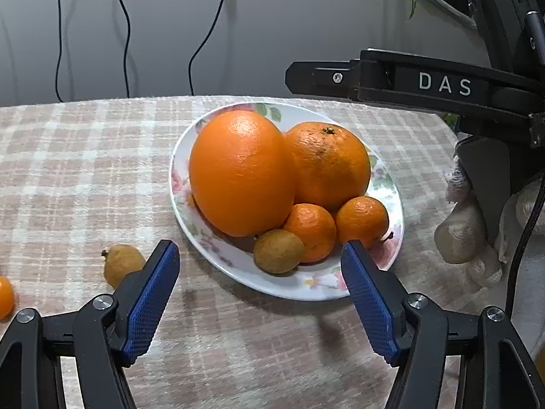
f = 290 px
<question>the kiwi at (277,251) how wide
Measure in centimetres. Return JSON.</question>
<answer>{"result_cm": 2.8}</answer>
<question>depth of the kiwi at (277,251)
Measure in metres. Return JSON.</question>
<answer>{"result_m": 0.148}</answer>
